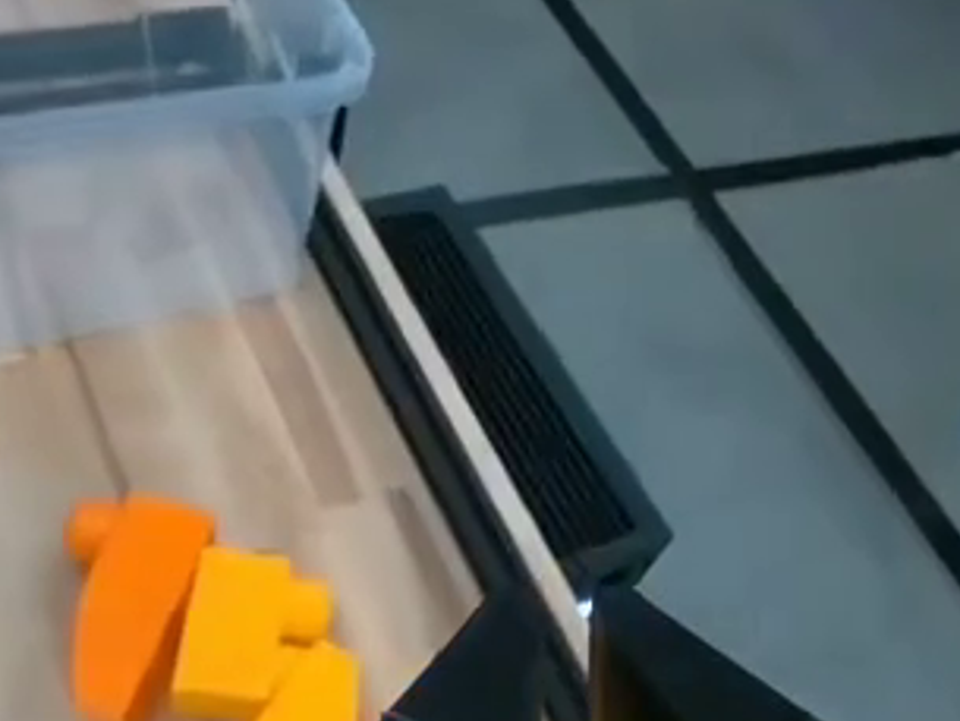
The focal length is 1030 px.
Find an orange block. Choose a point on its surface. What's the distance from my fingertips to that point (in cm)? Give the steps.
Where the fingertips would meet: pixel (586, 639), depth ≈ 10.9 cm
Orange block: pixel (158, 533), depth ≈ 43.2 cm
Forward = object depth - fingertip depth = 43.2 - 10.9 = 32.3 cm
Right of the fingertips ≈ -14.9 cm
Down from the fingertips ≈ 1.1 cm
Total distance = sqrt(forward^2 + right^2 + down^2) = sqrt(32.3^2 + (-14.9)^2 + 1.1^2) = 35.6 cm
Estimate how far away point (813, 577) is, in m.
1.572
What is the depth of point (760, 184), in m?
2.095
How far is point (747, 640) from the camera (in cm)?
148.6
